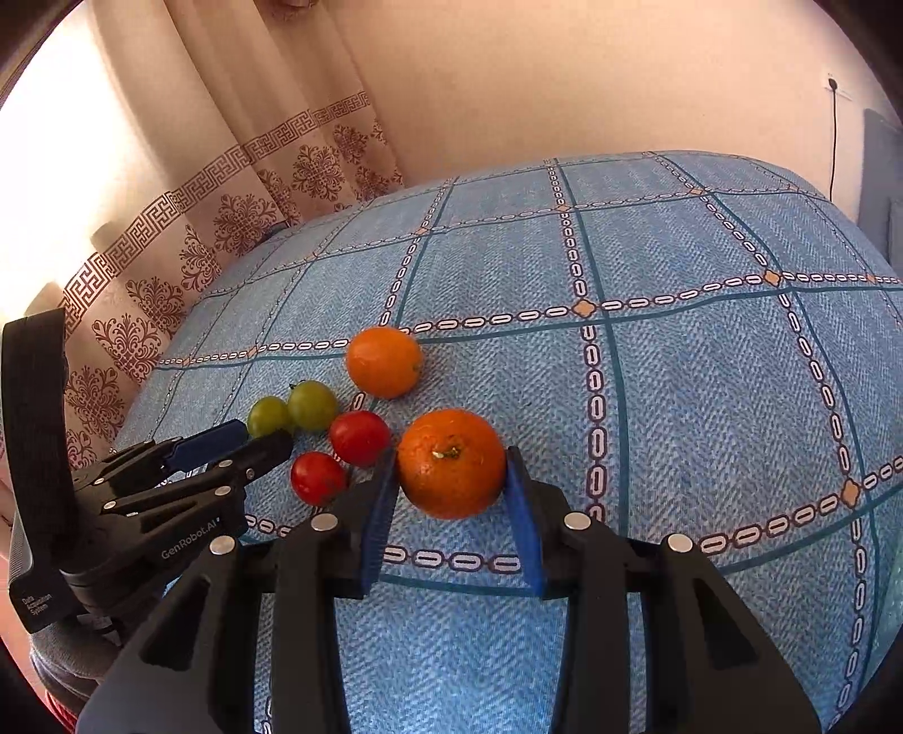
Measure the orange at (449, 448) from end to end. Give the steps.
Physical span ≈ 3.7 cm
Opposite edges: (444, 409), (460, 518)
Span in pixels = √((460 - 444)² + (518 - 409)²) = 110 px
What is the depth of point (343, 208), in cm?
68.6
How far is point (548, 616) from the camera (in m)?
0.095
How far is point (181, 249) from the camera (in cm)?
38.9
